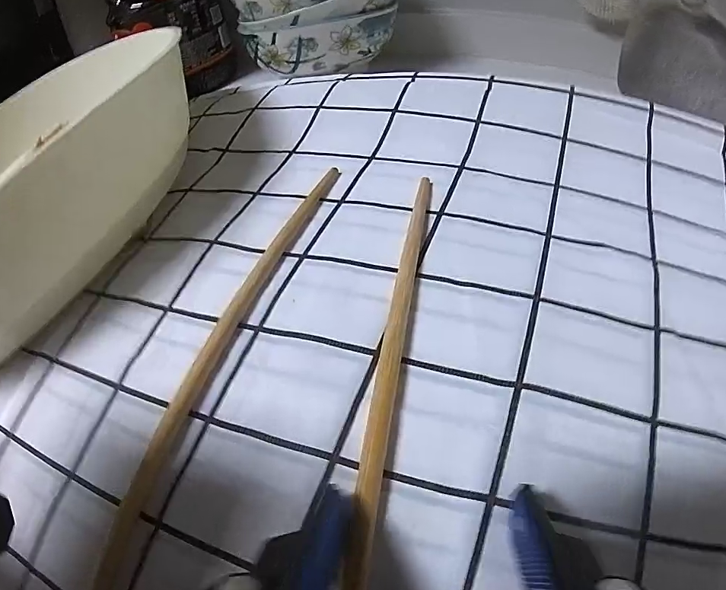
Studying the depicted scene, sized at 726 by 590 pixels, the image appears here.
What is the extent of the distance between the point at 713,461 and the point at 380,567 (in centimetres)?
11.0

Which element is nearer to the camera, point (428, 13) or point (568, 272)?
point (568, 272)

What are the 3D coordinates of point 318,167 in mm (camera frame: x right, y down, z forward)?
(-24, -68, 243)

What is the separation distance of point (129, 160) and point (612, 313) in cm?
21.5

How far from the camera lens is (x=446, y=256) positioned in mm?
184

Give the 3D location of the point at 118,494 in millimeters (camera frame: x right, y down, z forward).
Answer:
(-86, 62, 133)

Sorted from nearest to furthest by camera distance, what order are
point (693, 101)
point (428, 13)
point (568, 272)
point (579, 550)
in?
point (579, 550), point (568, 272), point (693, 101), point (428, 13)

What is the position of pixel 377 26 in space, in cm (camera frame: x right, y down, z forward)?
(0.3, -19.2, 29.4)

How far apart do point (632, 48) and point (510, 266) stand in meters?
0.201

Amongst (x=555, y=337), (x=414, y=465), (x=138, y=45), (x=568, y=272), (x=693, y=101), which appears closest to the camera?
(x=414, y=465)

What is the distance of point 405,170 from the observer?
0.231 m

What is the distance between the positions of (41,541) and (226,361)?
100mm

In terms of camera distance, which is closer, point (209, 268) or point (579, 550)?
point (579, 550)

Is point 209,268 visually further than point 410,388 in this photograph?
Yes

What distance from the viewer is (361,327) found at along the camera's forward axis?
0.165m

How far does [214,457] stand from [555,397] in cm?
11.0

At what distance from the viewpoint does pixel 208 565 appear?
114mm

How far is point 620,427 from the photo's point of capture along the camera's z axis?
0.125 metres

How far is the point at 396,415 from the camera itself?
0.139 metres

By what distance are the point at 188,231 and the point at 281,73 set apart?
164 mm

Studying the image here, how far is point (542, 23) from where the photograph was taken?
1.050 feet

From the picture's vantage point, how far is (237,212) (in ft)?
0.742

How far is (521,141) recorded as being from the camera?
23.1cm
